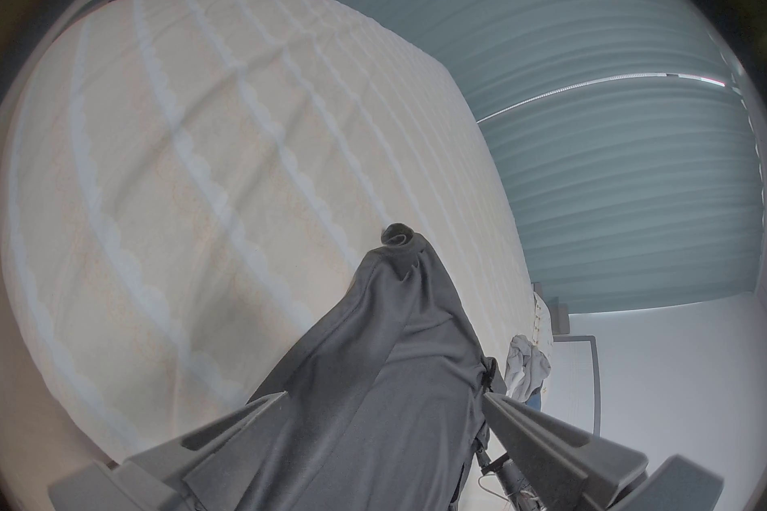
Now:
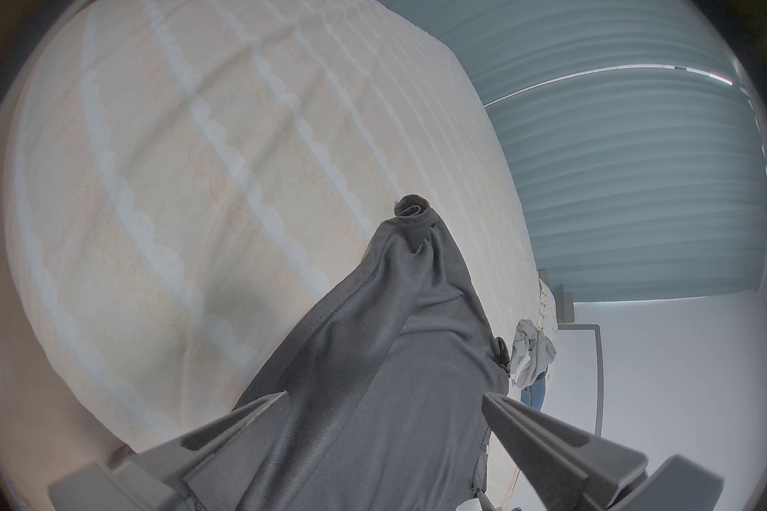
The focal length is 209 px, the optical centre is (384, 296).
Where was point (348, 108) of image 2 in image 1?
[336, 134]
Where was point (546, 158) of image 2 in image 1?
[539, 172]
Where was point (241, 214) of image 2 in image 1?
[224, 252]
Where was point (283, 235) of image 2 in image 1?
[266, 272]
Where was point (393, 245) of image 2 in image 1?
[379, 275]
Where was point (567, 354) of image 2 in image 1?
[563, 366]
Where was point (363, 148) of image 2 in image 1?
[349, 176]
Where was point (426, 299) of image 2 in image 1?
[413, 326]
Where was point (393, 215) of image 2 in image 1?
[379, 243]
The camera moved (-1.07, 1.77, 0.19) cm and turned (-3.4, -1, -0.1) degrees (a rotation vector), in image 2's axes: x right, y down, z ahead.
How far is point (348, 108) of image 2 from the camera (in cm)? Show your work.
In image 1: (336, 134)
Lens distortion: too large to triangulate
Depth by eye ≈ 18.1 cm
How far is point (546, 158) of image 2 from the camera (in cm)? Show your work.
In image 1: (539, 172)
Lens distortion: too large to triangulate
Depth by eye ≈ 97.0 cm
